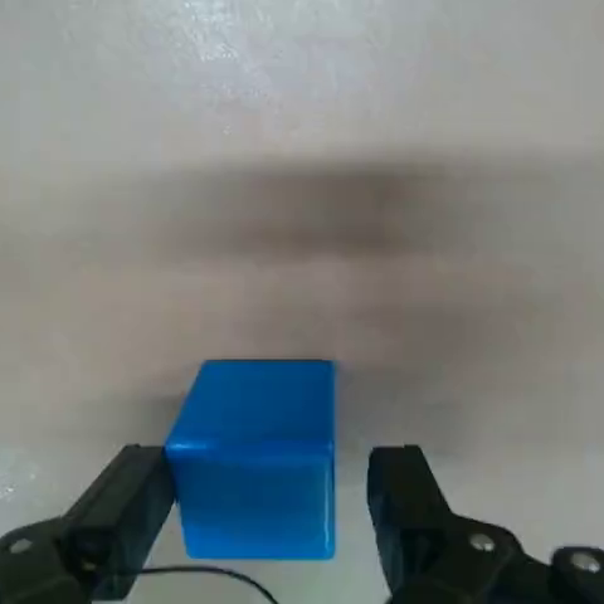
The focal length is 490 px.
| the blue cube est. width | 0.05 m |
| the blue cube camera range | 0.14 m |
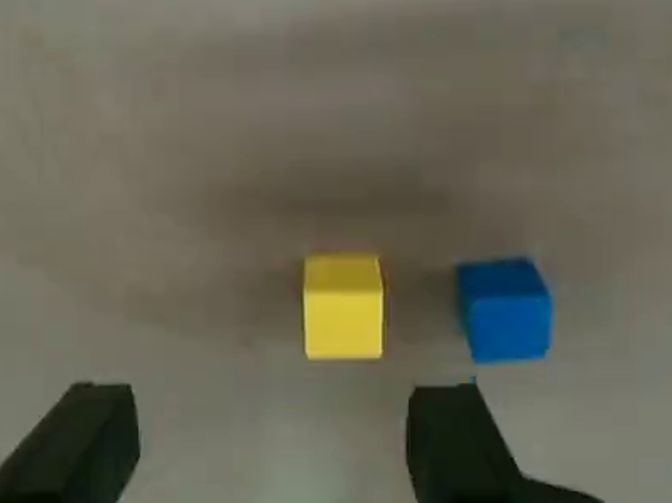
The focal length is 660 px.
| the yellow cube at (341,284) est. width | 0.05 m |
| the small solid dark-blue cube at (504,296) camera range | 0.41 m |
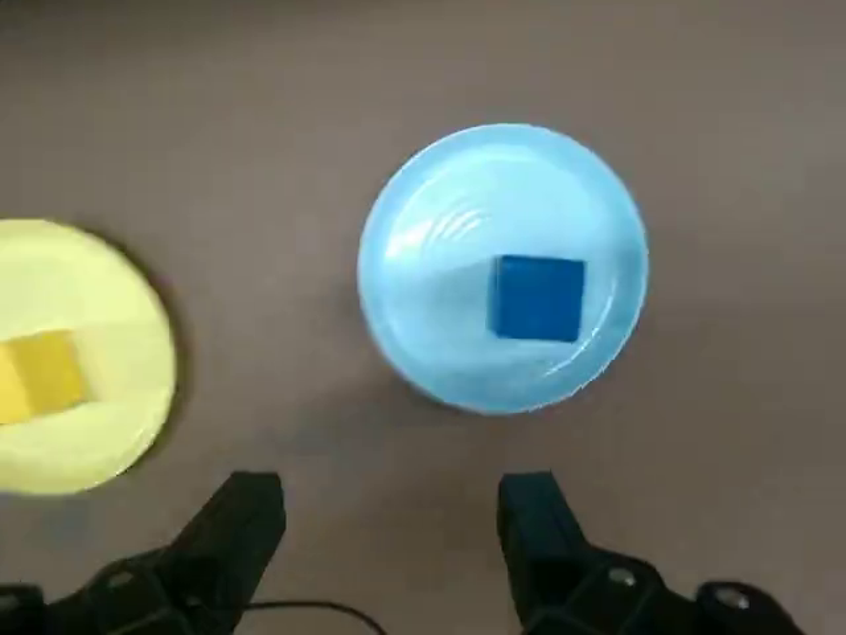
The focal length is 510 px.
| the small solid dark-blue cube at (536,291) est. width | 0.05 m |
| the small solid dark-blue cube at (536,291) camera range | 0.30 m |
